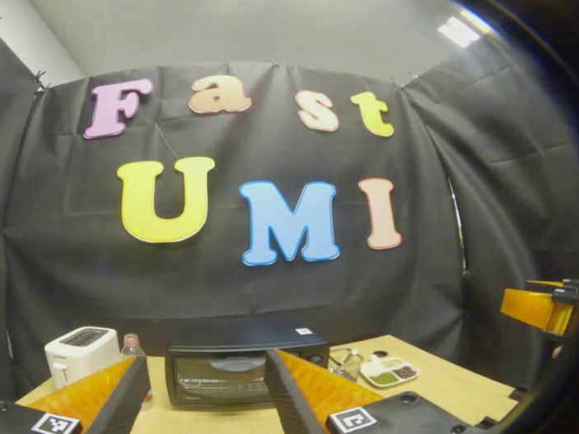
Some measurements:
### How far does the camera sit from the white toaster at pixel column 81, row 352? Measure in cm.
36.8

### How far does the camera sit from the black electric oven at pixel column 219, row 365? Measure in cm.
44.3

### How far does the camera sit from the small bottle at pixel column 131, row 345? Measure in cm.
41.1

